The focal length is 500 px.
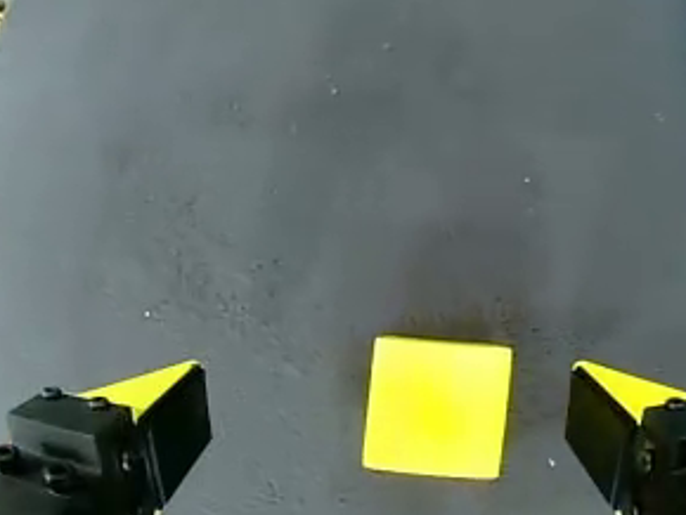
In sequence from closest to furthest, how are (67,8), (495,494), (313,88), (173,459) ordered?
(173,459) < (495,494) < (313,88) < (67,8)

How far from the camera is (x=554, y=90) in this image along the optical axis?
0.450ft

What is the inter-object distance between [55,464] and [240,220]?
9.7 cm

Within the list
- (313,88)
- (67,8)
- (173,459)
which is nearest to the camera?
(173,459)

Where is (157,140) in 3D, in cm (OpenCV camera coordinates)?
(-6.5, -3.8, 16.1)

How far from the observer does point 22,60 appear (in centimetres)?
18.5

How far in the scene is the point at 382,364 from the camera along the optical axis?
0.105m

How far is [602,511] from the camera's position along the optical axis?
116mm

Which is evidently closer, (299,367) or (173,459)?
(173,459)

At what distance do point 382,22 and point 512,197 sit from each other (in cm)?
7.2

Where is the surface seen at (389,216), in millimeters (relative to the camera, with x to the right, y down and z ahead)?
(13, -12, 141)

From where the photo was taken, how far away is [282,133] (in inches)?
5.97

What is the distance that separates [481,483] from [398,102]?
114mm

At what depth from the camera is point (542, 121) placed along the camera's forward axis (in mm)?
136

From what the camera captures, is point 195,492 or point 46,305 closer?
point 195,492

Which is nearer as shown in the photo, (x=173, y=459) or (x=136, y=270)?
(x=173, y=459)

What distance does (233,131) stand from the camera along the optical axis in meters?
0.155

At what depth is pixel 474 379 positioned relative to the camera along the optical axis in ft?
0.331

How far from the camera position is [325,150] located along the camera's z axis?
0.148 m

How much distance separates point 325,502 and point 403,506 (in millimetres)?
22

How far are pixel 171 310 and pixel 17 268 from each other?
0.248 ft

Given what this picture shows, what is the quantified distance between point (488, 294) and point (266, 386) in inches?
2.67

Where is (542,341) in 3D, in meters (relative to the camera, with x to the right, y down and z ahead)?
(0.054, 0.024, 0.128)
